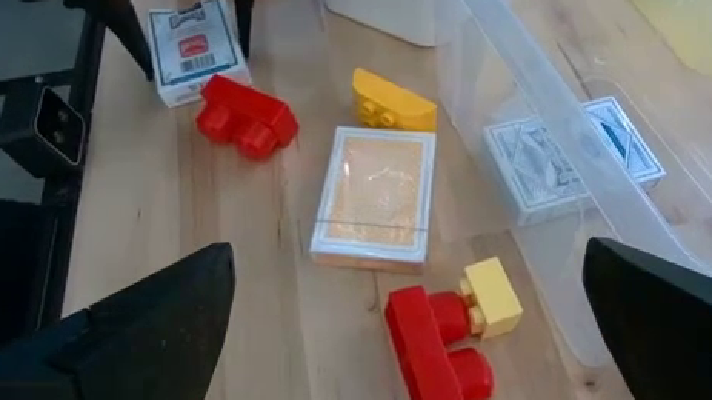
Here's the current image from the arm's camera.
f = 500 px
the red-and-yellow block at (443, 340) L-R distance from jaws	2.4 cm to the right
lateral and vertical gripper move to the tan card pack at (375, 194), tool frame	1.1 cm to the left, 5.7 cm down
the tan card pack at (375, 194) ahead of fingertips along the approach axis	18.8 cm
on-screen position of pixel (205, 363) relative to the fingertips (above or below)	below
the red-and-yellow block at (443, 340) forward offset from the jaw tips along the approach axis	11.7 cm
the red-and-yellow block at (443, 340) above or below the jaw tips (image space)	below
